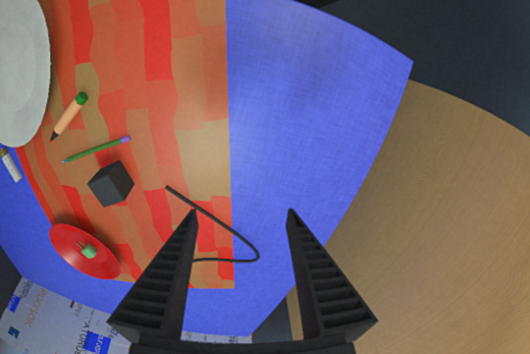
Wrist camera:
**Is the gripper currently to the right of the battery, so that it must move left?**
yes

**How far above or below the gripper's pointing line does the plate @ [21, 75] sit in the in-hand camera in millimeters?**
up: 136 millimetres

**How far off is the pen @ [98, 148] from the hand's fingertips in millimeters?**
206 millimetres

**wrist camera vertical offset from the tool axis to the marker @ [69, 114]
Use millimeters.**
up: 65 millimetres

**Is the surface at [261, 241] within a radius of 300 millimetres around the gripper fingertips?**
yes

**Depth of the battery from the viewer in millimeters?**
241 millimetres

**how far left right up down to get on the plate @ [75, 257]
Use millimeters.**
left: 347 millimetres, down: 225 millimetres

